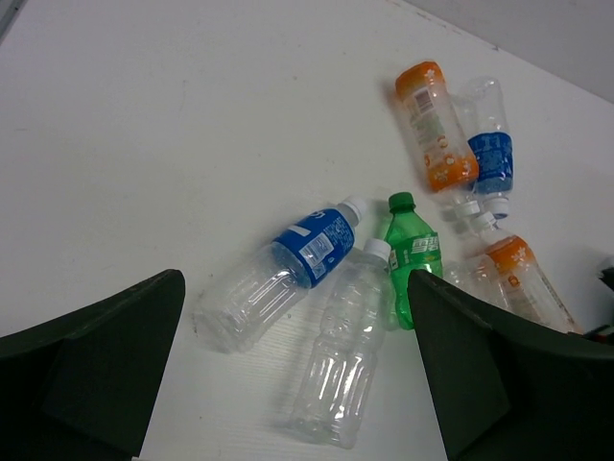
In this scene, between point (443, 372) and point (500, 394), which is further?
point (443, 372)

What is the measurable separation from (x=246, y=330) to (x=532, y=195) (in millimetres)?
480

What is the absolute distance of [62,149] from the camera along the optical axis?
1.191 feet

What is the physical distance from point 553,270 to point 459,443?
54.1cm

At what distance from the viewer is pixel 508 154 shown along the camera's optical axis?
1.640 feet

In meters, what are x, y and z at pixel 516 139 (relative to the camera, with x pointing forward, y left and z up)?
(0.597, -0.333, 0.154)

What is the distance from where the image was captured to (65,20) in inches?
15.87

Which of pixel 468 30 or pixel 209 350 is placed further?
pixel 468 30

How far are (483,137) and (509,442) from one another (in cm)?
50.0

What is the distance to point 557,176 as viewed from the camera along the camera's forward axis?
60.6cm

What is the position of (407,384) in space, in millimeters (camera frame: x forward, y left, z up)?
(412, -108, -164)

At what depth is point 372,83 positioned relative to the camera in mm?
527

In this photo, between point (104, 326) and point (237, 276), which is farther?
point (237, 276)

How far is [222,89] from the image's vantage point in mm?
442

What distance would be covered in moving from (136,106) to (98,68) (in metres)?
0.058

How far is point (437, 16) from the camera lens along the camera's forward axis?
0.641 meters

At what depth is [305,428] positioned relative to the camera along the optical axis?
0.363m

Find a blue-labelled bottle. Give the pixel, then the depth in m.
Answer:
(288, 269), 0.374 m
